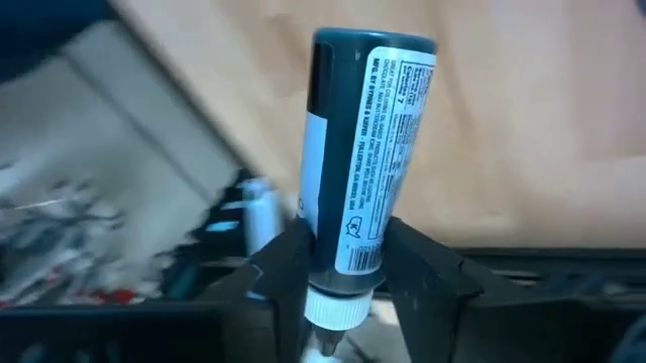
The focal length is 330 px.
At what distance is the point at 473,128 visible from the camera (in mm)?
188

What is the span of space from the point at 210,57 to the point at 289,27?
6.7 cm

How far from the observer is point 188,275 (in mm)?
491

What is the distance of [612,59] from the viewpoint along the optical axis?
141mm

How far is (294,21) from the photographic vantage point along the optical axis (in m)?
0.180

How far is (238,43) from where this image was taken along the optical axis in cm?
20.4

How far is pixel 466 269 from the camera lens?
0.227 feet

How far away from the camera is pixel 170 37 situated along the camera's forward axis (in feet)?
0.719

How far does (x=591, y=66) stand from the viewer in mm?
145

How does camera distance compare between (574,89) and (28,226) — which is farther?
(28,226)

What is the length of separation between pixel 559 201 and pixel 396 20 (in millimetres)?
150

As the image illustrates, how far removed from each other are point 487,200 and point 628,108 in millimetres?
91

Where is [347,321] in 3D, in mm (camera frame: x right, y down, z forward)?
(8, 43, 101)

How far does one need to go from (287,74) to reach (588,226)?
21.6cm

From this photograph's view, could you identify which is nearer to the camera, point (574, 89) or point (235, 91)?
point (574, 89)

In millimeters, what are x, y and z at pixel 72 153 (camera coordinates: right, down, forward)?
(-2006, -220, 2615)

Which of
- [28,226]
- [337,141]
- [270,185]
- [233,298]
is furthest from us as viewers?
[28,226]

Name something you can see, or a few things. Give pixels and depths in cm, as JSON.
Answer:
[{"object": "white cap", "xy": [337, 309], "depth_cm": 9.9}, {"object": "dark labelled bottle", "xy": [368, 151], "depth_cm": 8.1}]
